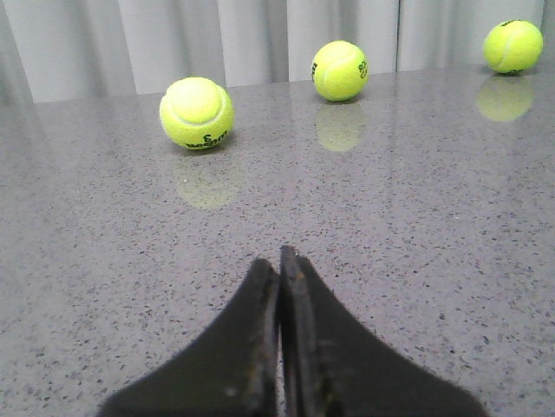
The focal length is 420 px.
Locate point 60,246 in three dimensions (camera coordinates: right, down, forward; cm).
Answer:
(-14.8, 3.9, 29.1)

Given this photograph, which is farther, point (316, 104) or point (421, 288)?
point (316, 104)

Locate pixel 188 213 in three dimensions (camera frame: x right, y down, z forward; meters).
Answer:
(-0.066, 0.018, 0.315)

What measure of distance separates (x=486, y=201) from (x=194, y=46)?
494 mm

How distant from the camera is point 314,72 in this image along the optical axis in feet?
1.692

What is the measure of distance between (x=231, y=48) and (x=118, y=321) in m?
0.491

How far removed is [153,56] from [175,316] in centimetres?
50.8

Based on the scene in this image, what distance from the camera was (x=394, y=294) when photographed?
21.8cm

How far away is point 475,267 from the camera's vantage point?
0.230m

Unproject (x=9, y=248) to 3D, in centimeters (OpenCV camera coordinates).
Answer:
(-18.5, 4.1, 29.5)

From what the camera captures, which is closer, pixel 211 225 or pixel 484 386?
pixel 484 386

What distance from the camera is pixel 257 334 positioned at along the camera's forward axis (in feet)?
0.255

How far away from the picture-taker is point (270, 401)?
2.69 inches

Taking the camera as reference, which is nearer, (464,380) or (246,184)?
(464,380)

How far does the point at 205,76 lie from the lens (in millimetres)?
659

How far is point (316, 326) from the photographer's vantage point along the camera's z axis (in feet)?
0.260

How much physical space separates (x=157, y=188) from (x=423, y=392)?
0.325 meters

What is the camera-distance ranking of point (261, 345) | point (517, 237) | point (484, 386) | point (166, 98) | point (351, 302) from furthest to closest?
point (166, 98) → point (517, 237) → point (351, 302) → point (484, 386) → point (261, 345)

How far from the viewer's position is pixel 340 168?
0.359m

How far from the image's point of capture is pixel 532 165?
1.070 ft

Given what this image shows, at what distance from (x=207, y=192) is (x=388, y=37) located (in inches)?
16.39

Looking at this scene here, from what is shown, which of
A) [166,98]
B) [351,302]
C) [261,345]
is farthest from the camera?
[166,98]

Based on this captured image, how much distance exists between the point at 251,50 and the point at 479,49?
33.8 centimetres
